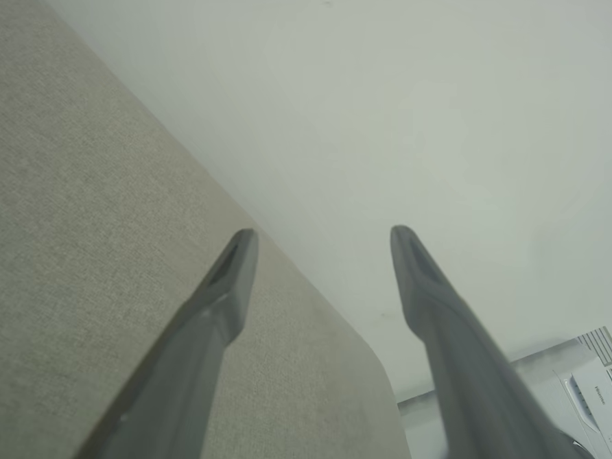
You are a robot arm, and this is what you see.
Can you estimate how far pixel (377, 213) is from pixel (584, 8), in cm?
roughly 52.3 centimetres
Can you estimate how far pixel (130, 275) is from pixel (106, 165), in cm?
roughly 9.9 centimetres
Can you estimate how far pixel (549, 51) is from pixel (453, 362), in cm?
roughly 71.0 centimetres
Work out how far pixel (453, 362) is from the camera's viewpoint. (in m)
roughly 0.063 metres
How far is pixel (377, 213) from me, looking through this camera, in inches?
roughly 28.3 inches
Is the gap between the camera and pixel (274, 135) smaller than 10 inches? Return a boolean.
false
